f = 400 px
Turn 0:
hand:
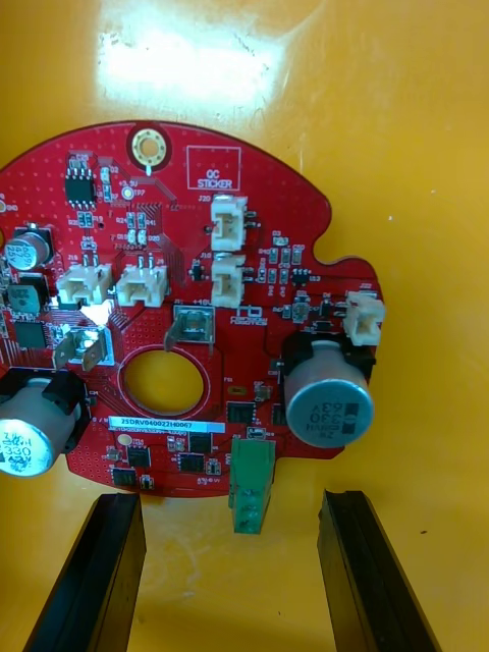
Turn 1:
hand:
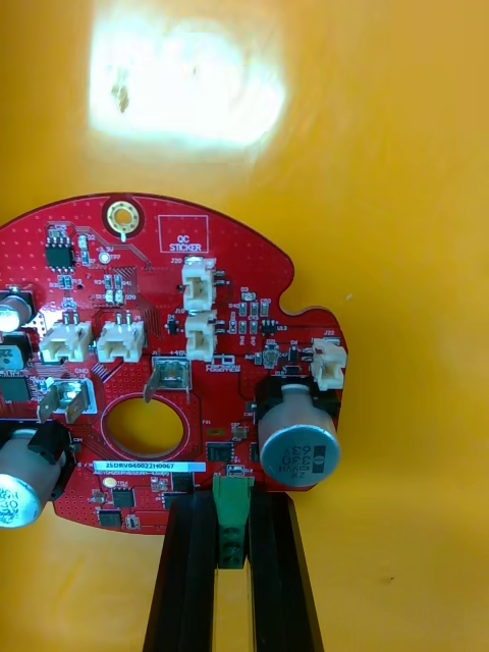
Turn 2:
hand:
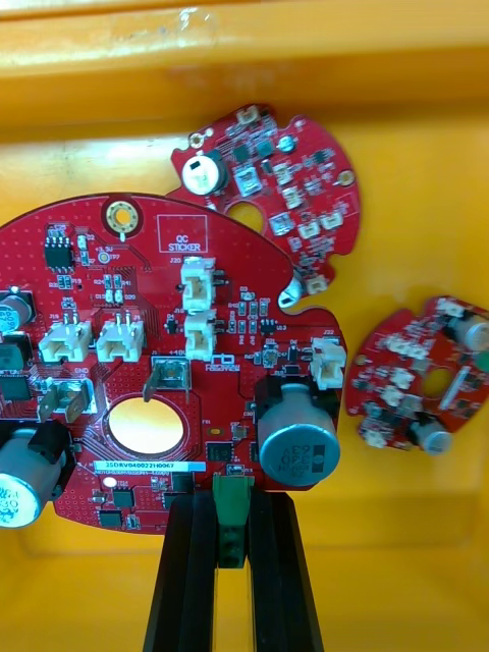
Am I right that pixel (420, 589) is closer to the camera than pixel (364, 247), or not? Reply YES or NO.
NO
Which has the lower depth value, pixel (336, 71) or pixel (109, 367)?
Pixel (109, 367)
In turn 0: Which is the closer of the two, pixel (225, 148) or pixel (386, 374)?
Pixel (225, 148)
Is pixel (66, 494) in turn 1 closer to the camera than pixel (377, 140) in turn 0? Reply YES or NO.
NO
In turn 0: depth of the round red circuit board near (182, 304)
8.1 centimeters
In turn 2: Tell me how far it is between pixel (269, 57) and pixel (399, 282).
12.8 centimeters
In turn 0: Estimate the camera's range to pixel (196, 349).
8.6 centimeters
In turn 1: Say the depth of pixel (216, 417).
9.7 centimeters
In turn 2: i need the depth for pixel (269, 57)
12.1 centimeters
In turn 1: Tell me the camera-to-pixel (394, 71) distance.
8.4 centimeters
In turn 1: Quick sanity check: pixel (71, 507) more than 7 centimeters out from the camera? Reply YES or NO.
YES
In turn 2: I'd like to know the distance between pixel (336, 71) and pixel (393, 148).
6.3 centimeters
